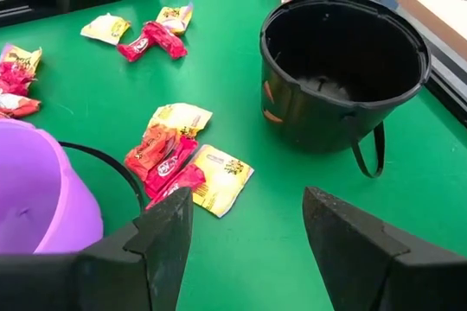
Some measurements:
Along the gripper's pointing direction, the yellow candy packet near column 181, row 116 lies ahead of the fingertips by 30 centimeters.
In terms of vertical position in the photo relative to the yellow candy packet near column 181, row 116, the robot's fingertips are further down.
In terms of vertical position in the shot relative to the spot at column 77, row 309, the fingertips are further up.
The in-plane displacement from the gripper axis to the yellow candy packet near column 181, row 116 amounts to 7 centimeters left and 3 centimeters down.
